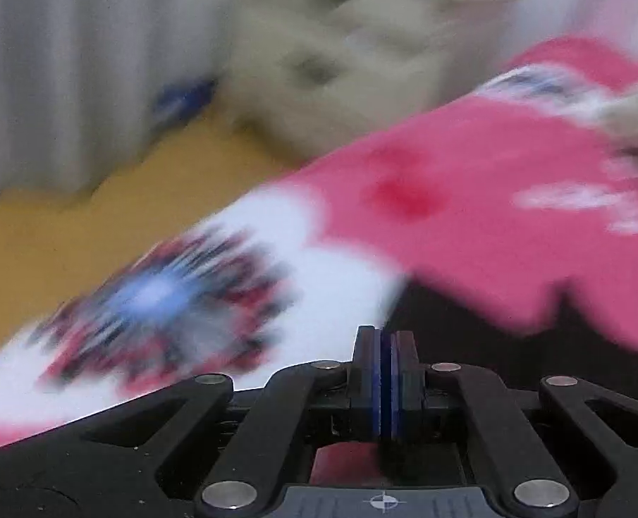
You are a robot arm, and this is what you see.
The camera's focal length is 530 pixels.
Work out which of the spot at (131, 142) and the spot at (591, 409) is closer to the camera.
Answer:
spot at (591, 409)
What distance separates the spot at (56, 165) from the spot at (131, 142)? (Unit: inches)
Answer:
7.7
What's the depth to the spot at (73, 416)? (Unit: inches)
Answer:
7.4
How far back from the lens is the spot at (450, 173)? (Unit: inches)
Answer:
15.4
Depth comparison between the spot at (56, 165) and the spot at (168, 134): which is farther?
Answer:
spot at (168, 134)
What is the depth value of the spot at (221, 466)? (Unit: inches)
Answer:
2.8
Not the pixel distance, the real one: how far is the spot at (591, 409) from the spot at (221, 466)? (Unit: inches)
Answer:
2.5
How far is the spot at (450, 173) located from the spot at (73, 416)? (Unit: inches)
Answer:
12.3
